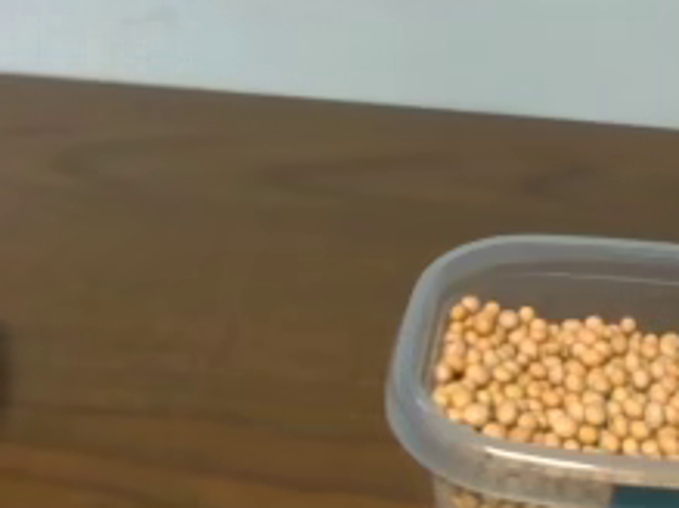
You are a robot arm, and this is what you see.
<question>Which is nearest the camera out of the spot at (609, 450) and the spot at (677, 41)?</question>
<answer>the spot at (609, 450)</answer>
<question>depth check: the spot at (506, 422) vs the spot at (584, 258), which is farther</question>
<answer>the spot at (584, 258)</answer>
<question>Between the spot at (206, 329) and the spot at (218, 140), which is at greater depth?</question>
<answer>the spot at (218, 140)</answer>
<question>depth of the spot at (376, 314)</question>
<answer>43.2 cm</answer>
